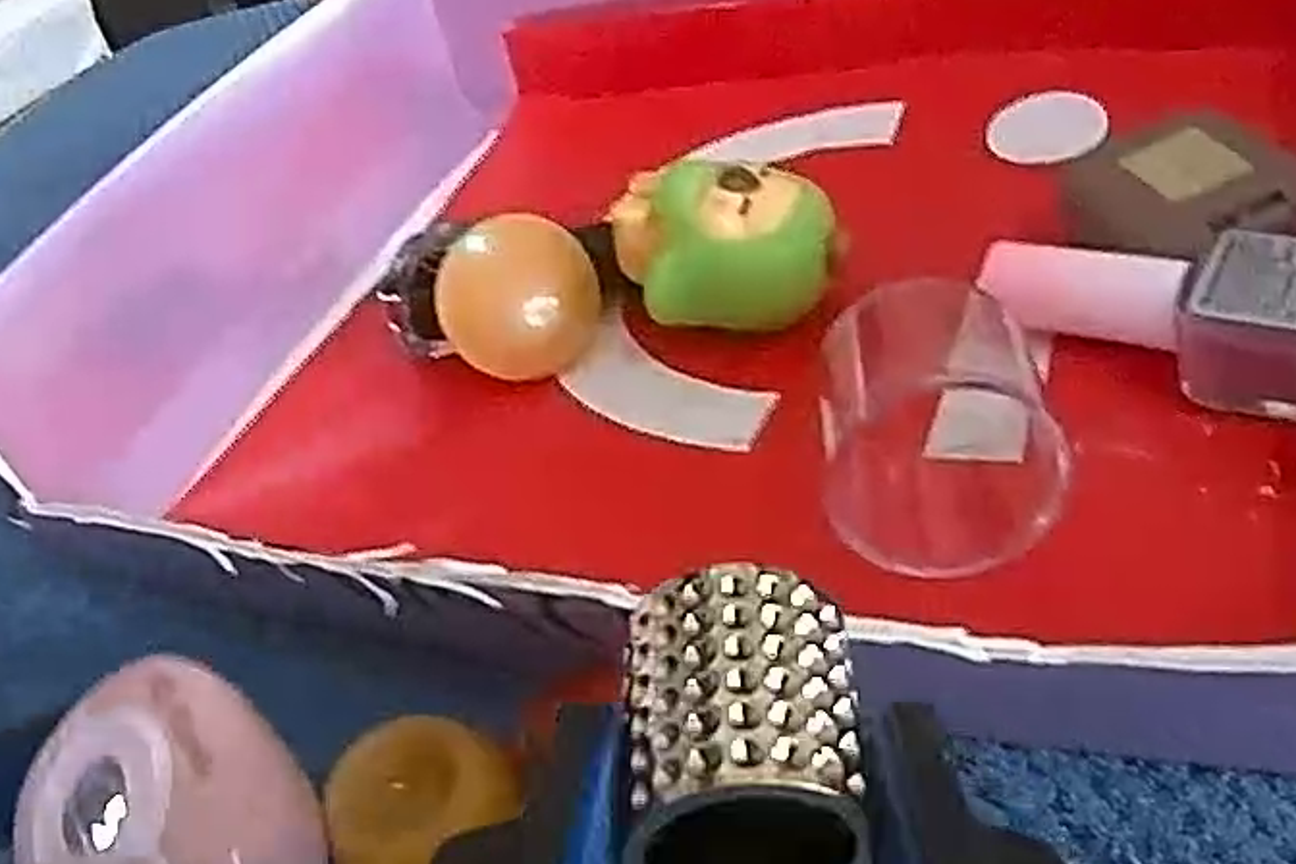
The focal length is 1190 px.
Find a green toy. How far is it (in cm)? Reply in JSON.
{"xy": [737, 243], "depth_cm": 24.6}
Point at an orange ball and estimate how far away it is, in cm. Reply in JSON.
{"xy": [517, 296], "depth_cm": 26.1}
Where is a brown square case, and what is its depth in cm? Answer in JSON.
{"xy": [1190, 176], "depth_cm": 23.5}
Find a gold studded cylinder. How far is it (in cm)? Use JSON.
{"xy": [741, 708], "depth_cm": 11.4}
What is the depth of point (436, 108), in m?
0.39
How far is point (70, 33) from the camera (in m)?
0.77
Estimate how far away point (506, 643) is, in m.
0.19
